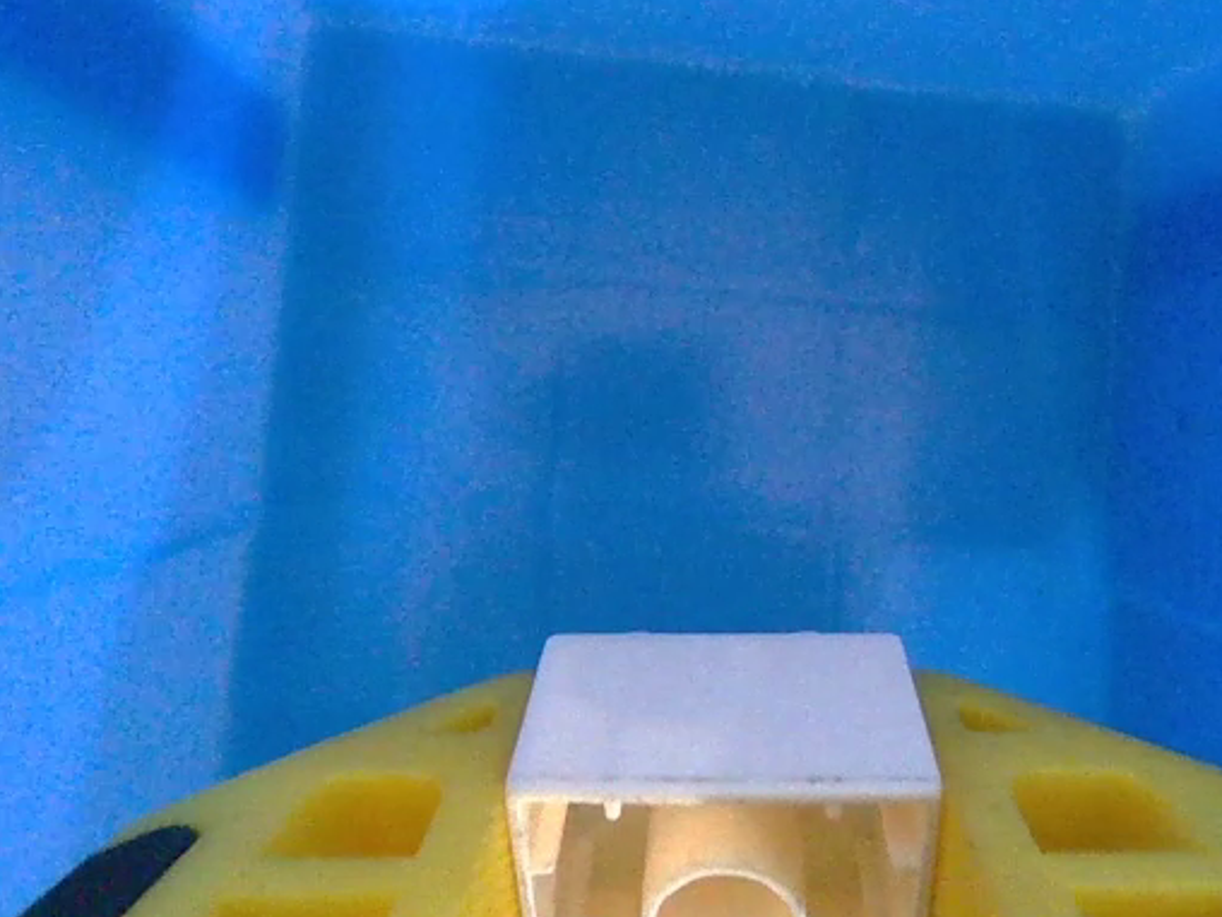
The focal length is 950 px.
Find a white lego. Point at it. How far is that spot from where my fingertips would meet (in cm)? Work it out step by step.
Where the fingertips would meet: at (723, 726), depth: about 9.3 cm
White lego: at (720, 788), depth: about 6.9 cm
Ahead = object depth - fingertip depth = 6.9 - 9.3 = -2.4 cm
Right of the fingertips: about 0.0 cm
Down from the fingertips: about -0.5 cm
Distance = sqrt(ahead^2 + right^2 + down^2) = sqrt((-2.4)^2 + 0.0^2 + (-0.5)^2) = 2.5 cm
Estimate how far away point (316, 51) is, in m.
0.131
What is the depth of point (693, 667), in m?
0.080
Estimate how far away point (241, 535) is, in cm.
12.7
